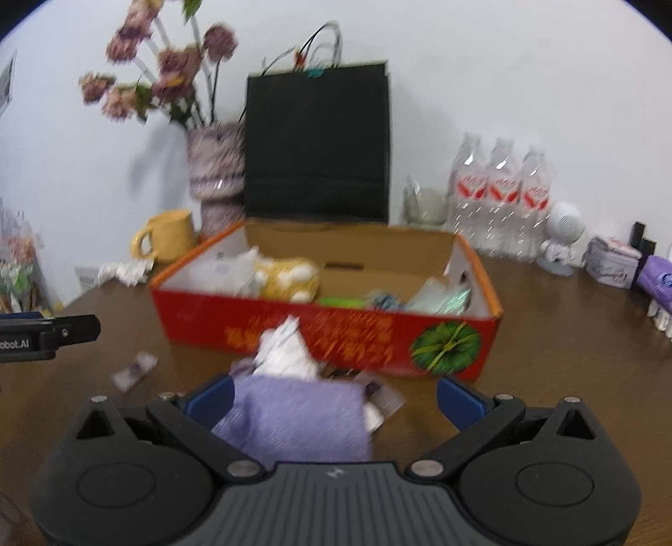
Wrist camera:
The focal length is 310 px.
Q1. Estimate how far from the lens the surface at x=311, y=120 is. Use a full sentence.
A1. The camera's distance to the surface at x=311, y=120 comes out to 17.7 inches.

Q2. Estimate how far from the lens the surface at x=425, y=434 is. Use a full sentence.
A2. The camera's distance to the surface at x=425, y=434 comes out to 8.6 inches.

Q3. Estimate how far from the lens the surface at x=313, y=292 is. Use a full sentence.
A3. The camera's distance to the surface at x=313, y=292 comes out to 14.5 inches.

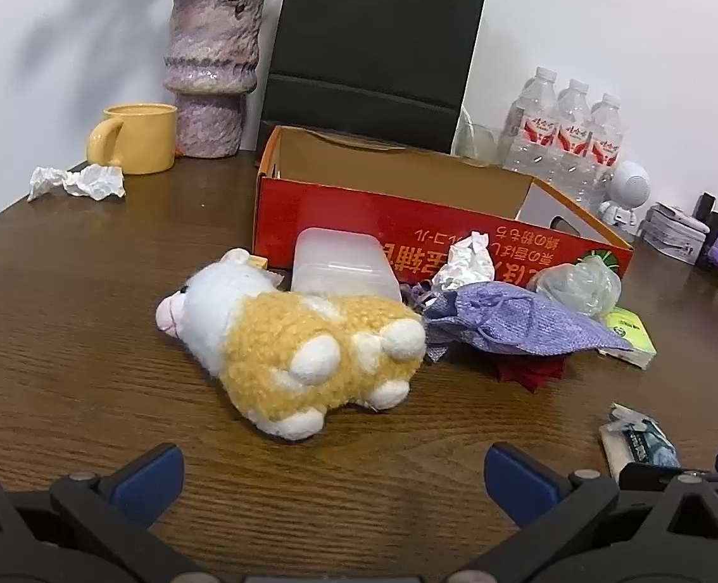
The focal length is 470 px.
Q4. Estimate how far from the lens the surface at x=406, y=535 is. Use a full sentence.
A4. The camera's distance to the surface at x=406, y=535 comes out to 7.0 inches.

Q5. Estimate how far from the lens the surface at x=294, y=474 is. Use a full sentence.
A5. The camera's distance to the surface at x=294, y=474 comes out to 7.8 inches.

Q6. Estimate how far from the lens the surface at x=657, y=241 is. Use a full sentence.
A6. The camera's distance to the surface at x=657, y=241 comes out to 29.7 inches.

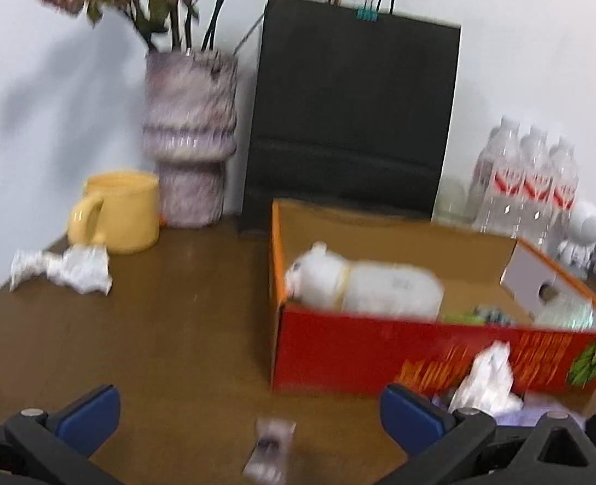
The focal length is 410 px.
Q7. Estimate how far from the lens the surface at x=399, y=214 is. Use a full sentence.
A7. The camera's distance to the surface at x=399, y=214 comes out to 21.6 inches.

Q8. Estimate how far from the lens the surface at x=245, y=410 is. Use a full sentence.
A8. The camera's distance to the surface at x=245, y=410 comes out to 10.0 inches.

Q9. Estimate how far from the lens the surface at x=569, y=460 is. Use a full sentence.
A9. The camera's distance to the surface at x=569, y=460 comes out to 2.7 inches.

